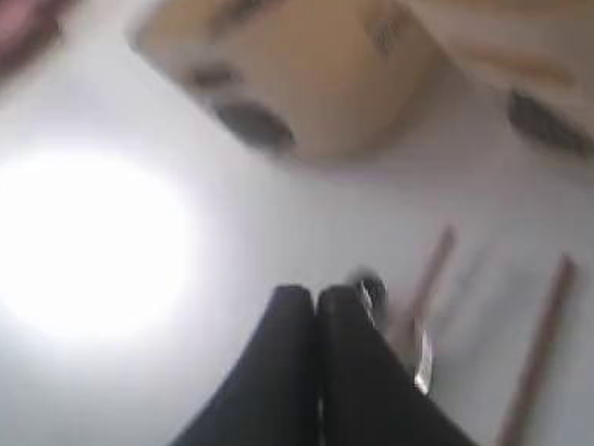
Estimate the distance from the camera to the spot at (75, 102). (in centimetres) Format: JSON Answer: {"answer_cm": 106.0}
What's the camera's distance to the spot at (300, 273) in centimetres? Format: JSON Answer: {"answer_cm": 54.0}
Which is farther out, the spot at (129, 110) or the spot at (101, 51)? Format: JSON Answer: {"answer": "spot at (101, 51)"}
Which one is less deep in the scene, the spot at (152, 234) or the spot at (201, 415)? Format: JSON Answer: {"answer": "spot at (201, 415)"}
